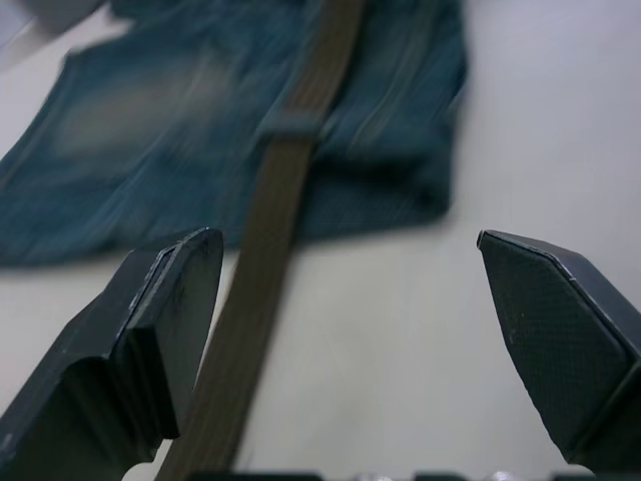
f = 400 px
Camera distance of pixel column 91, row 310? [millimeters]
61 mm

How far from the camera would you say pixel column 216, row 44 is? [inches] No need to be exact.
14 in

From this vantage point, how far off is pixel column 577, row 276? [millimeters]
68 mm

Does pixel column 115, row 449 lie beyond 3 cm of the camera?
yes

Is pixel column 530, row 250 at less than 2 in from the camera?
no

